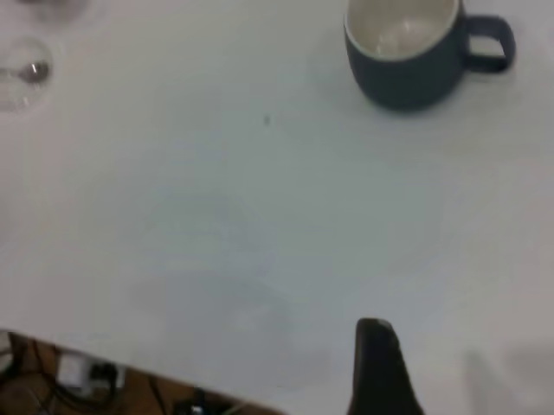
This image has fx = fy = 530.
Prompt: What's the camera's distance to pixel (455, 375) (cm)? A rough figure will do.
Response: 38cm

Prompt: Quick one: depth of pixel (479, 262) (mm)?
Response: 389mm

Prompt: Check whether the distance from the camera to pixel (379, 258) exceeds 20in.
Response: no

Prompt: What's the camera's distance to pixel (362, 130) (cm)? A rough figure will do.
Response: 44cm

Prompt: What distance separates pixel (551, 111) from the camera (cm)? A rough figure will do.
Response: 39cm

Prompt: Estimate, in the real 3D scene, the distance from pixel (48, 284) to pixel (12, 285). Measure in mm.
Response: 46mm

